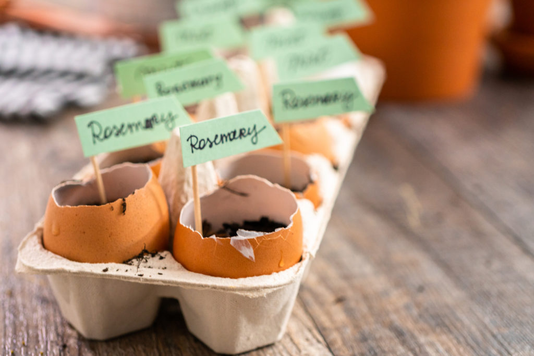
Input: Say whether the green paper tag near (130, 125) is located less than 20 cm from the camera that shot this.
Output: No
